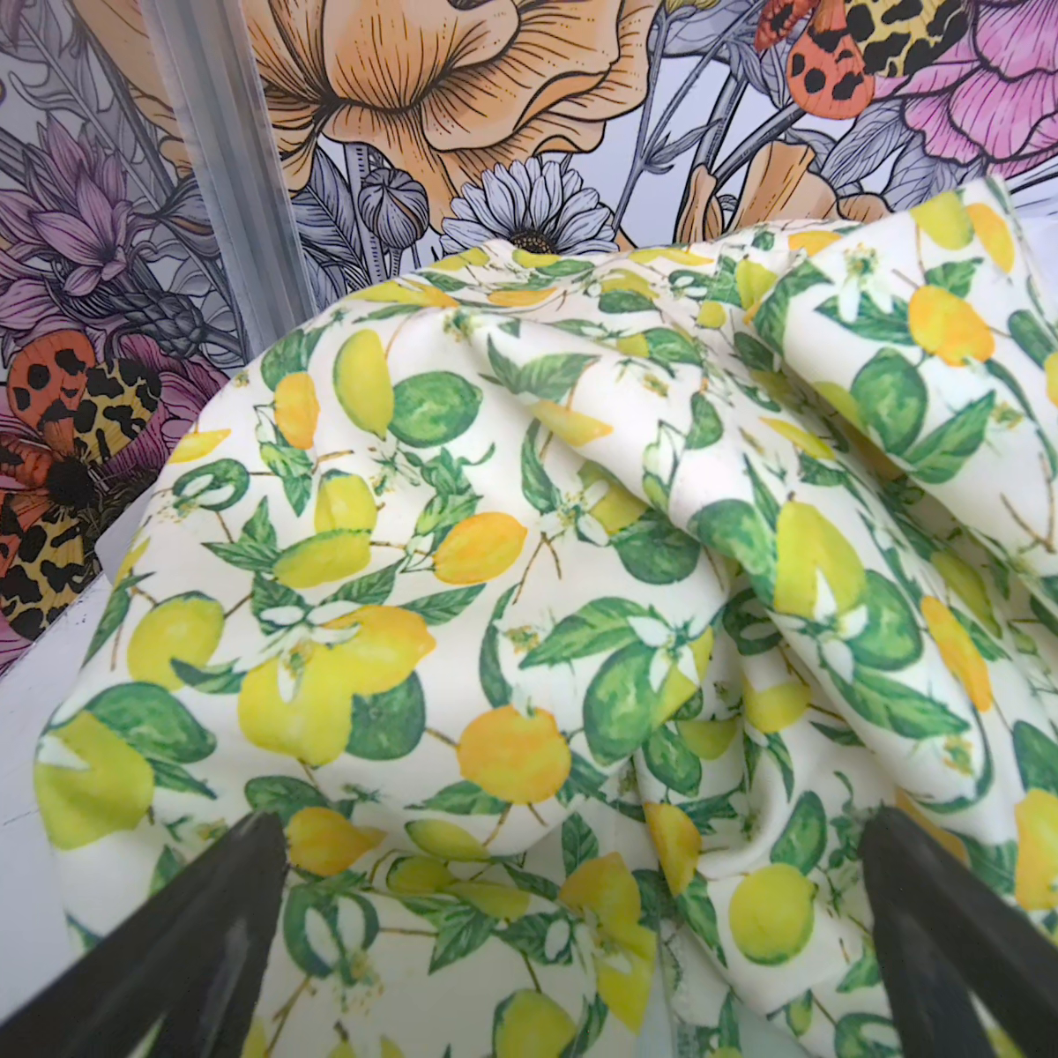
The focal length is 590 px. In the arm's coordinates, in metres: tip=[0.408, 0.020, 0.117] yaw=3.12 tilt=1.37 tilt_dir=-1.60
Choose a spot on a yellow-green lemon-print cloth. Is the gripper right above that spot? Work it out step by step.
Yellow-green lemon-print cloth: at (622, 563)
Spot straight below the gripper: (567, 995)
Offset right in the picture ≈ 0.011 m
Offset up in the picture ≈ 0.053 m
Picture right, in the arm's axes = (cos(yaw), sin(yaw)) = (cos(3.12), sin(3.12)) = (-1.000, 0.022)
Picture up, in the arm's axes = (-sin(yaw), cos(yaw)) = (-0.022, -1.000)
Move = offset right · picture right + offset up · picture up = 0.011 · (-1.000, 0.022) + 0.053 · (-0.022, -1.000) = (-0.012, -0.053) m
New position = tip + move = (0.408, 0.020) + (-0.012, -0.053) = (0.396, -0.033) m
Length of the move = √((-0.012)² + (-0.053)²) = 0.054 m
Lined up (within 0.02 m)? 0.054 ≥ 0.02, so no
